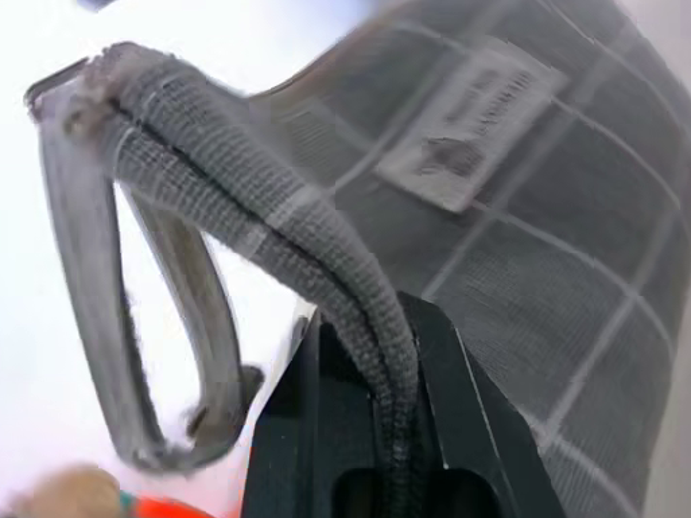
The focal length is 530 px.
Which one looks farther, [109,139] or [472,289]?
[472,289]

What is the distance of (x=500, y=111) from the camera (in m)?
0.15

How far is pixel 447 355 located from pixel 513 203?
8.1 centimetres

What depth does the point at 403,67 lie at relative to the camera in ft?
0.49

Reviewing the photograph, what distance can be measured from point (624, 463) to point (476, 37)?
121 mm

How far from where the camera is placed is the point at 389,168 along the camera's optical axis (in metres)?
0.14

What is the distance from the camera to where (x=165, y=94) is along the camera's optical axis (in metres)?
0.06

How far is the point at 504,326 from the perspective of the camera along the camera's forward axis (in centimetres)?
11.9

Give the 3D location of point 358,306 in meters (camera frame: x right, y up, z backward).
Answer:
(0.002, -0.006, -0.063)

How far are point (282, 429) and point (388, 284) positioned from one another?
0.071 ft

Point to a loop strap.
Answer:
[127,314]

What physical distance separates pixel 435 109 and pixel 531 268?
5.1 centimetres

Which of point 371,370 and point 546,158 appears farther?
point 546,158

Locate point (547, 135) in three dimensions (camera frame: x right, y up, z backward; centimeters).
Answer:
(5.6, 3.5, -15.0)

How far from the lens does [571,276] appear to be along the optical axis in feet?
0.43

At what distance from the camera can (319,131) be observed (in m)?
0.14

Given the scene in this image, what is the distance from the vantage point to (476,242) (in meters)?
0.13
